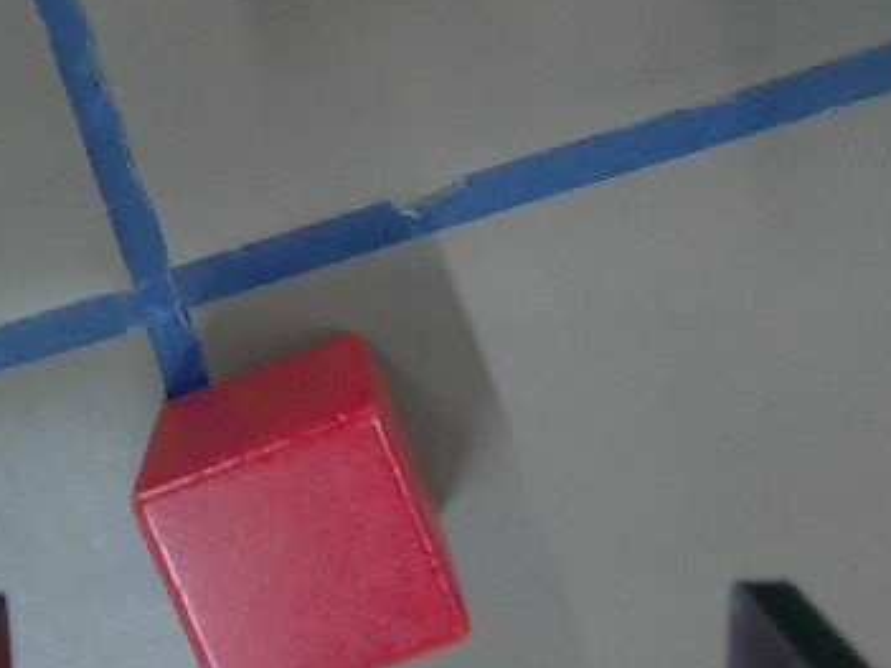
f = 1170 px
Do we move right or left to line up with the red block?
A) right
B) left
B
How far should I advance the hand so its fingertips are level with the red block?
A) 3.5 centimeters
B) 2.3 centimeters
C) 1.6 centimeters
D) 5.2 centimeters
D
